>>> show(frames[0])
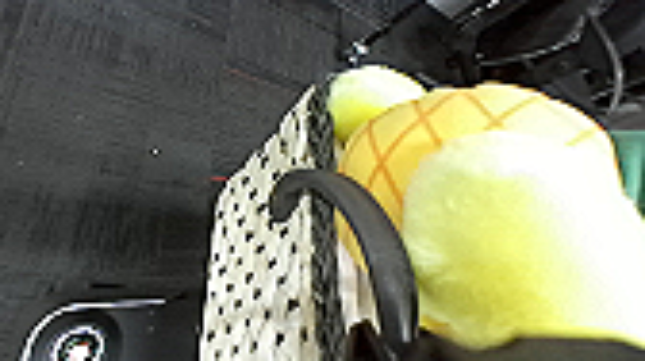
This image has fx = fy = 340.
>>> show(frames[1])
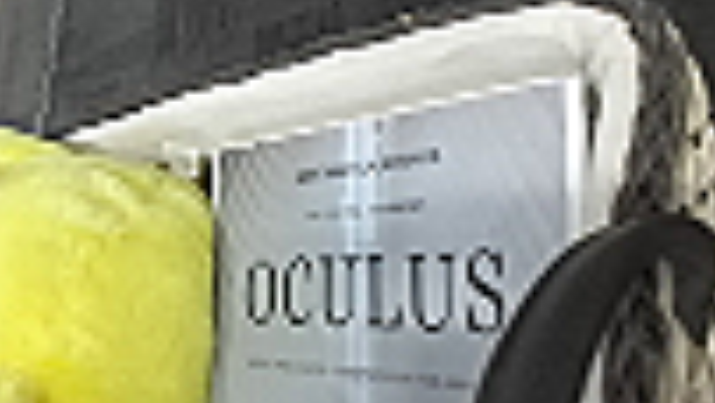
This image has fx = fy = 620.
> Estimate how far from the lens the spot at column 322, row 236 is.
approx. 233 millimetres
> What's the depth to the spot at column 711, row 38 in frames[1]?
approx. 757 millimetres
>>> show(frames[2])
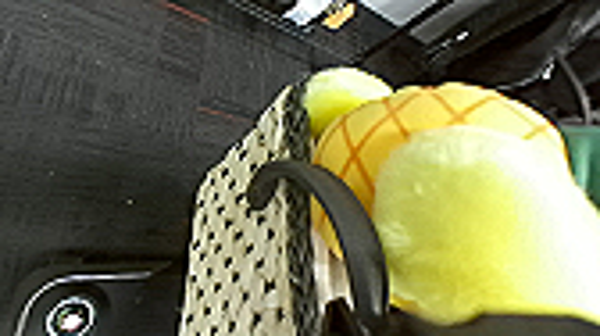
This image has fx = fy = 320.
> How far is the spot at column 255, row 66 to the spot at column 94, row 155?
approx. 560 millimetres
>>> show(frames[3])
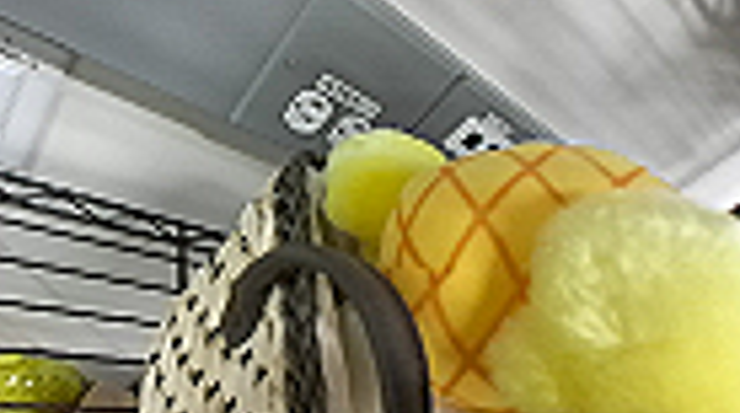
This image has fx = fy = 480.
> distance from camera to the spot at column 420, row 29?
approx. 370 millimetres
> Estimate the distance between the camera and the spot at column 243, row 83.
approx. 333 millimetres
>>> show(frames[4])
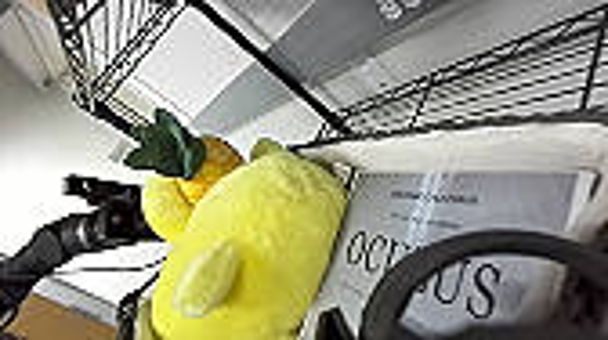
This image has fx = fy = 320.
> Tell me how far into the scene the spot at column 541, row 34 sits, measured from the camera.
approx. 457 millimetres
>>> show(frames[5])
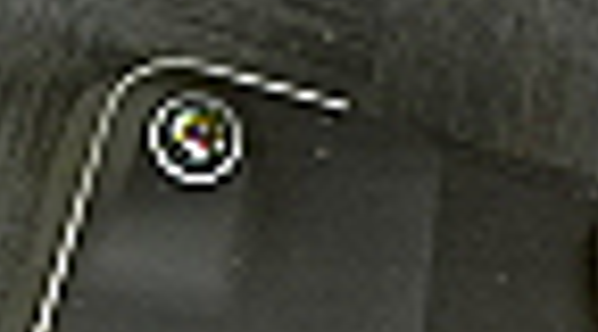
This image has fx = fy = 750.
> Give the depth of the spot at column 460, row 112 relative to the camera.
approx. 836 millimetres
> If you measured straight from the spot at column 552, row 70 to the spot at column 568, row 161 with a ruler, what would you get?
approx. 113 millimetres
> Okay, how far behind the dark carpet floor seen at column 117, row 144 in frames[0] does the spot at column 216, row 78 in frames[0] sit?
approx. 178 millimetres
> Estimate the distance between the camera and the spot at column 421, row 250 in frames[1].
approx. 207 millimetres
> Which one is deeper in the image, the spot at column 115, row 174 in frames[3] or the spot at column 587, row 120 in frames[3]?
the spot at column 587, row 120 in frames[3]
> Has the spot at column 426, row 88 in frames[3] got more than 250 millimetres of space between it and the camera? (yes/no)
yes
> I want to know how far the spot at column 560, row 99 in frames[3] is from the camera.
approx. 478 millimetres
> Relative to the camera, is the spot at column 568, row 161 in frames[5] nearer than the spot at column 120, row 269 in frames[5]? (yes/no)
no
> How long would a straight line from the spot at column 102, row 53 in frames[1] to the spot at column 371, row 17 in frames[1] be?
approx. 949 millimetres
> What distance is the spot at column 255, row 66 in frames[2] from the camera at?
approx. 1055 millimetres
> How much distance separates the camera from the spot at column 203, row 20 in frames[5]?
approx. 764 millimetres
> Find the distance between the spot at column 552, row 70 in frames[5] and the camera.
approx. 885 millimetres
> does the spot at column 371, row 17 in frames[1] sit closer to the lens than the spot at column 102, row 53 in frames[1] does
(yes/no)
yes
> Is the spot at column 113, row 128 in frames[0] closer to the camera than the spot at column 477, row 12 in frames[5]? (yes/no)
yes
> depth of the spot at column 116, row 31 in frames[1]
approx. 1680 millimetres
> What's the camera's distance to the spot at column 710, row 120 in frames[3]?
approx. 558 millimetres
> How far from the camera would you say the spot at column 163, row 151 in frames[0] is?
approx. 799 millimetres
